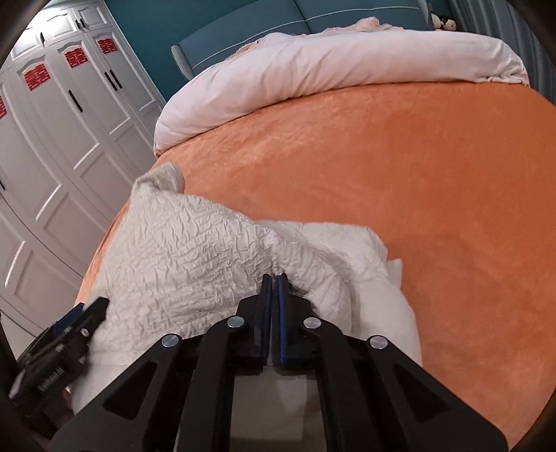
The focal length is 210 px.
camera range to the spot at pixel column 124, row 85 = 110.6 cm
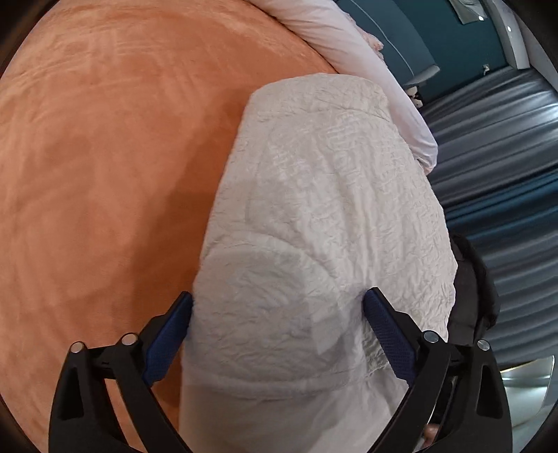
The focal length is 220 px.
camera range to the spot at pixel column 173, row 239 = 14.0 cm
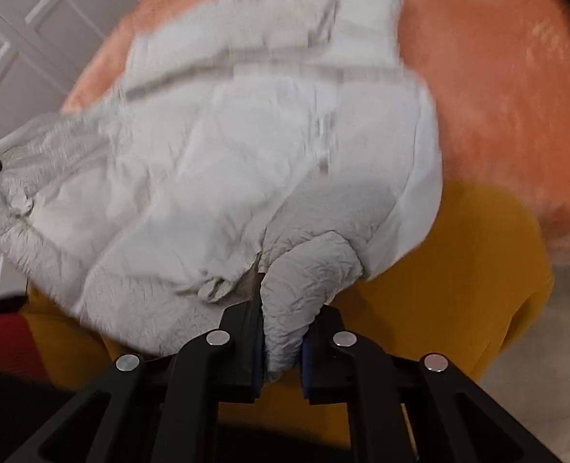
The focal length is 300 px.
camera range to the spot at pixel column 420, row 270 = 22.7 cm
